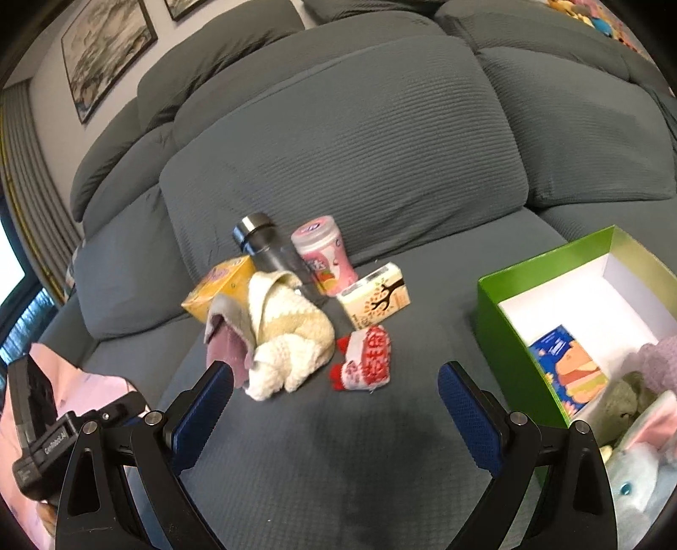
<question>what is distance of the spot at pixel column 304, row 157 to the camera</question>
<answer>Roughly 347 mm from the viewpoint.</answer>
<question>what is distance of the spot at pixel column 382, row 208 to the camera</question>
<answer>Roughly 357 mm from the viewpoint.</answer>
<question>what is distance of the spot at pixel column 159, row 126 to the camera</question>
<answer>Roughly 506 mm from the viewpoint.</answer>
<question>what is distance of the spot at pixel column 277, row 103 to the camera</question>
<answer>Roughly 339 mm from the viewpoint.</answer>
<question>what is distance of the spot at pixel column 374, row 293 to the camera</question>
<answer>Roughly 272 mm from the viewpoint.</answer>
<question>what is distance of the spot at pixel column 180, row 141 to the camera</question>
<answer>Roughly 488 mm from the viewpoint.</answer>
